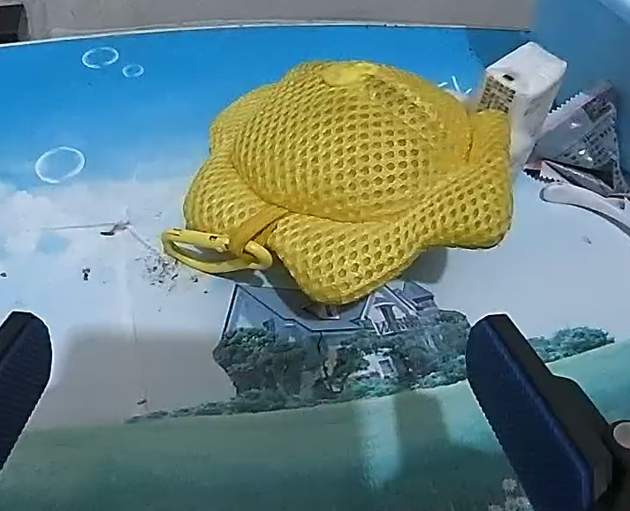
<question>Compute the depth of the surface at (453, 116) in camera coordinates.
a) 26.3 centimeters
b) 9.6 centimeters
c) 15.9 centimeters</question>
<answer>c</answer>
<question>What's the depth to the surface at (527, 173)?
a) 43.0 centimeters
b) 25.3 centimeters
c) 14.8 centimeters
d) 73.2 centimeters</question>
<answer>b</answer>
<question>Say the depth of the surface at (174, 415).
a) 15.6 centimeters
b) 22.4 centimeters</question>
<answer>a</answer>
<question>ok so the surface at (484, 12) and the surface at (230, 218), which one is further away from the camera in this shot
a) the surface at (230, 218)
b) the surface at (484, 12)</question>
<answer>b</answer>
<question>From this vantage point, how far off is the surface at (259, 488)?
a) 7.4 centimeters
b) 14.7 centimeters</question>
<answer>b</answer>
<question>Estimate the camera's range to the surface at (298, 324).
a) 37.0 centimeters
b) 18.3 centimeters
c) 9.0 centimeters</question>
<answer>b</answer>
